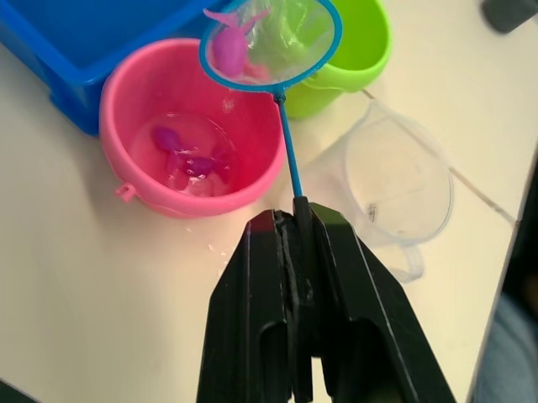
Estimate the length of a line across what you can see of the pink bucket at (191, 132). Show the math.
True size ~ 10.9 cm
Endpoints: (168, 39), (212, 215)
Size in the image = sqrt((212 - 168)**2 + (215 - 39)**2) = 181 px
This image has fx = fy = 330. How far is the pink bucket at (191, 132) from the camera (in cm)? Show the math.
Distance from the camera = focal length * true size / size in the image = 330 * 10.9 / 181 = 19.9 cm
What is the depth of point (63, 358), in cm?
21.4
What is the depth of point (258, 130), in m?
0.241
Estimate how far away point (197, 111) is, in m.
0.261
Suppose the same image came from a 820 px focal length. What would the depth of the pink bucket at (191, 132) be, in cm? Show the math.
Distance from the camera = focal length * true size / size in the image = 820 * 10.9 / 181 = 49.4 cm
